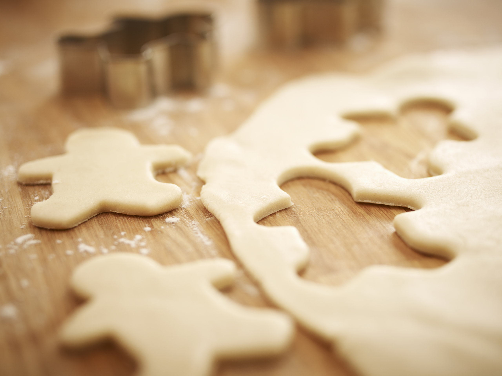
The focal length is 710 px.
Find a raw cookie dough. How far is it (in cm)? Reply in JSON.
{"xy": [103, 177], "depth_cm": 29.3}
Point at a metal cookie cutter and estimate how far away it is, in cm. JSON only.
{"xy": [140, 58], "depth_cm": 34.0}
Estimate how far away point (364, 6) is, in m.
0.431
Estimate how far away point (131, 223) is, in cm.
27.9
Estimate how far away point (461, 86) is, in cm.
35.7
